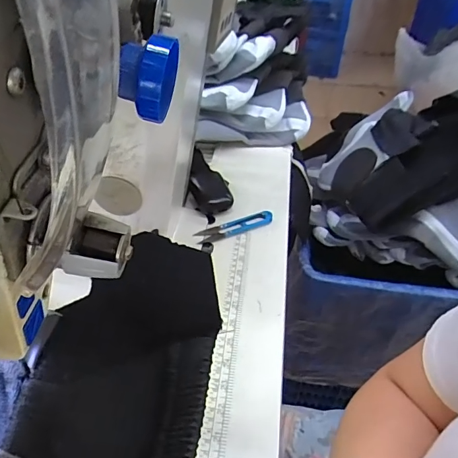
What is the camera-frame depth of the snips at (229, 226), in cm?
59.9
